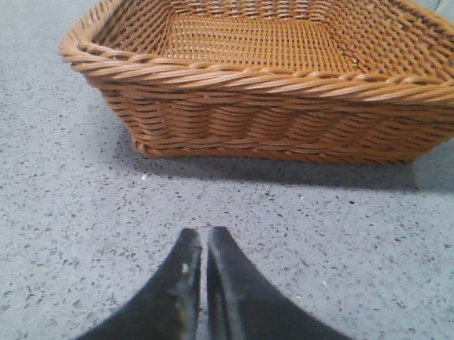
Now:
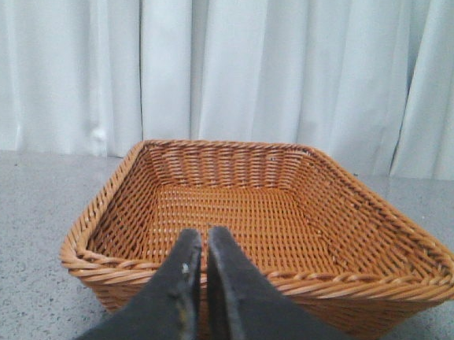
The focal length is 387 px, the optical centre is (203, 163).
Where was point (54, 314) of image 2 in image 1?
[65, 128]
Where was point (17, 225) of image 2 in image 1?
[18, 48]
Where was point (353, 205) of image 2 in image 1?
[402, 25]
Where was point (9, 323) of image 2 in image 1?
[18, 135]
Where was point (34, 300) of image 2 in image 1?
[42, 115]
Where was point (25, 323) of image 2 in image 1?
[35, 135]
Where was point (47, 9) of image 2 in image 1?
out of view
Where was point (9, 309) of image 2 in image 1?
[17, 123]
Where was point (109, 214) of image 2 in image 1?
[116, 24]
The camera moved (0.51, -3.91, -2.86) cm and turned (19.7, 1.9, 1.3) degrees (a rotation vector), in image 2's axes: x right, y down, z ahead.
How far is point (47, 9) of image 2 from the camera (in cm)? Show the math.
Same point in image 1: out of view, so can't triangulate
Depth by eye ≈ 61.9 cm
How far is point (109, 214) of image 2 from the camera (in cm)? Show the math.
Same point in image 1: (116, 24)
Lens distortion: small
With the camera's turn undone = (116, 24) rotated by (-19.7, -1.9, -1.3) degrees = (106, 164)
Shift in y = 164 - 214 = -50 px
Pixels from centre = 164 - 163 = 1 px
Depth = (focal length × move down - pixels from centre × move ahead) / shift = (387 × (-3.91) - 1 × (-2.86)) / (-50) = (-1513.17 - (-2.86)) / (-50) = -1510.31 / (-50) = 30.2 cm
